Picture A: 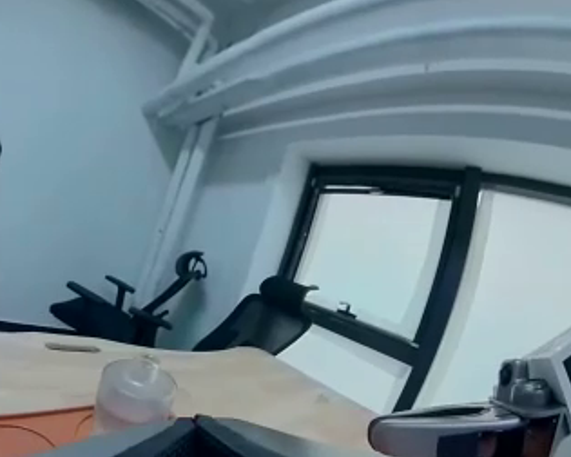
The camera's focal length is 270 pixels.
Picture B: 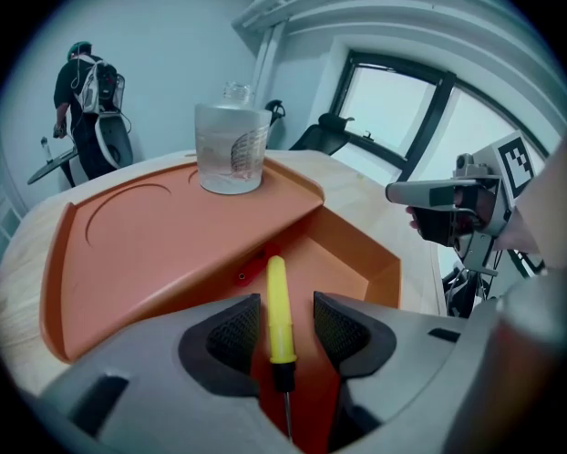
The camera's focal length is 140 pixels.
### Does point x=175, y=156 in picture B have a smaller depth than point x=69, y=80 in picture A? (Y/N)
Y.

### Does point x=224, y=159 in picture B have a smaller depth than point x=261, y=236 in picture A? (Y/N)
Y.

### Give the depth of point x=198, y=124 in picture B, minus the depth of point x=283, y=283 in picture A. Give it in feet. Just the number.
-4.1

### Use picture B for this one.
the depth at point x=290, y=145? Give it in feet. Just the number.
4.3

